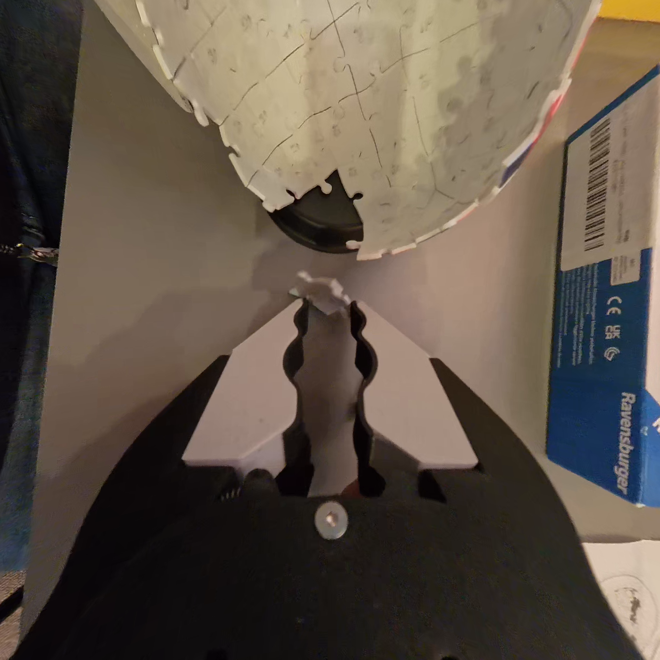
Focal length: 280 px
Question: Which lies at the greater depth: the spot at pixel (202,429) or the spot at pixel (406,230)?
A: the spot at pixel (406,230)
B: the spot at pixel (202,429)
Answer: A: the spot at pixel (406,230)

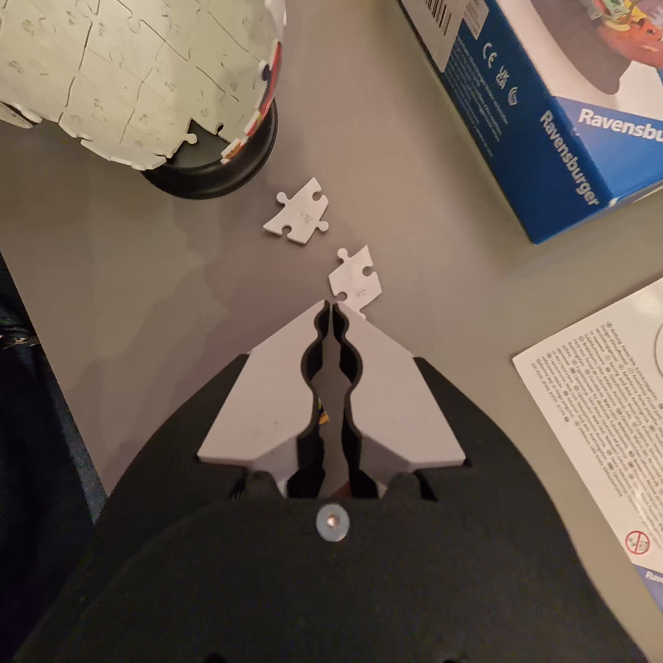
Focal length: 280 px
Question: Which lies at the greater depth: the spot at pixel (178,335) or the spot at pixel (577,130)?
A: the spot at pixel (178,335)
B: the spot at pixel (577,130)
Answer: A: the spot at pixel (178,335)

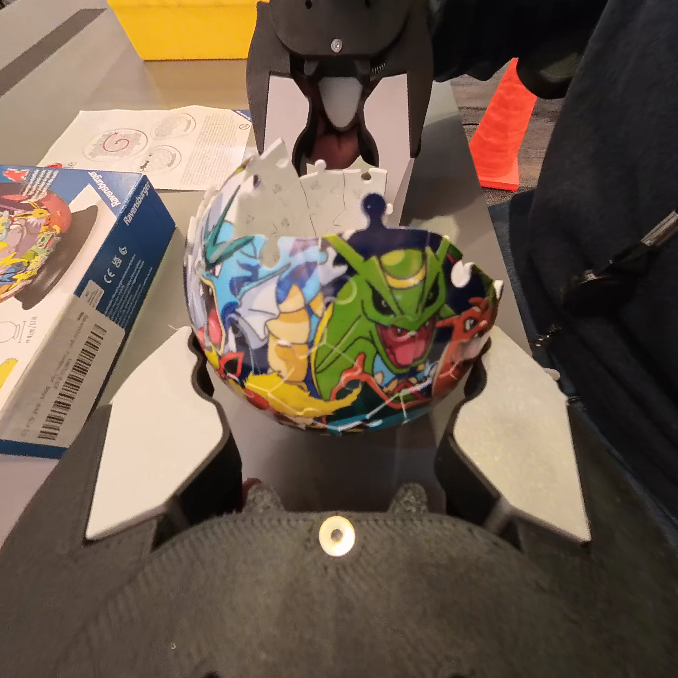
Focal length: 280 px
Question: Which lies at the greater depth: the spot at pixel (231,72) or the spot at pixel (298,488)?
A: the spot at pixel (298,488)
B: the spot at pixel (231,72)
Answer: B: the spot at pixel (231,72)

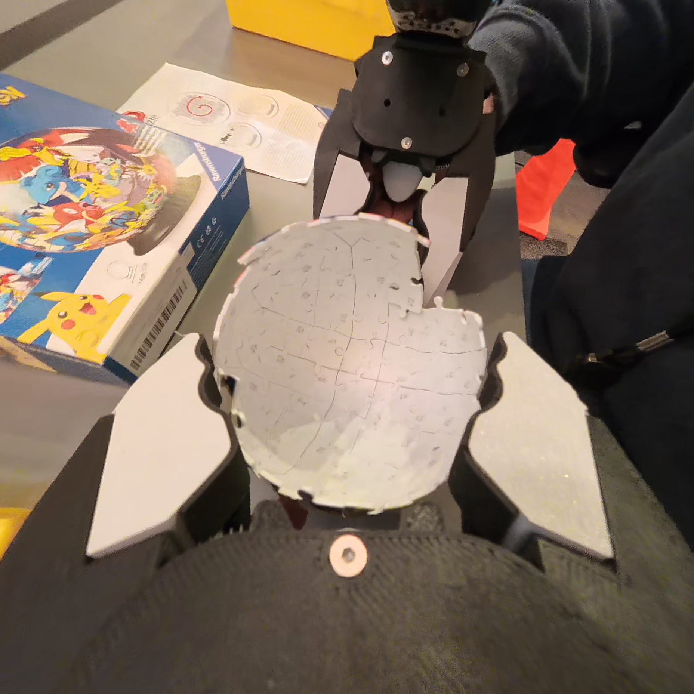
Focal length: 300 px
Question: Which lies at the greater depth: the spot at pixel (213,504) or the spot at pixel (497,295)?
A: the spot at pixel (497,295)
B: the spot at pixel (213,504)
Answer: A: the spot at pixel (497,295)

